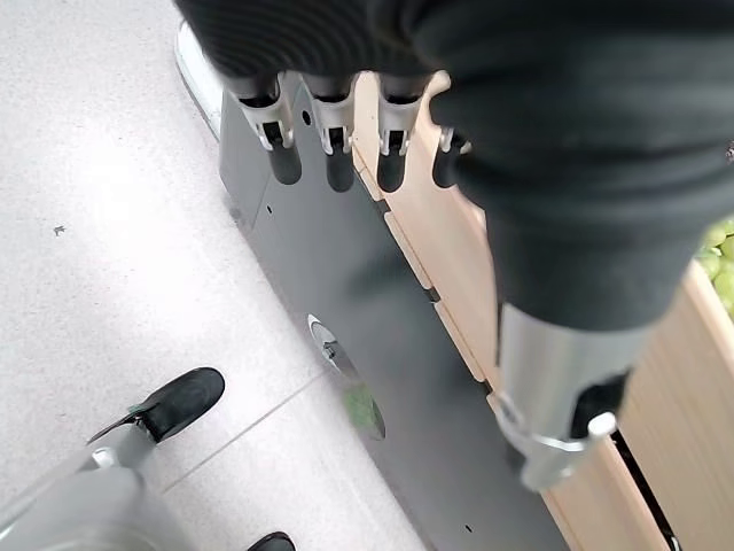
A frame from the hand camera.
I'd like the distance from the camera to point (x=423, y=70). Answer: Approx. 79 mm
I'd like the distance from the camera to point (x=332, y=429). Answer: Approx. 605 mm
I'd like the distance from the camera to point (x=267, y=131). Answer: Approx. 141 mm
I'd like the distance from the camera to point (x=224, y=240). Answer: Approx. 621 mm
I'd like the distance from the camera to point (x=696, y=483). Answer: Approx. 148 mm
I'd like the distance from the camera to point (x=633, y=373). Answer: Approx. 147 mm
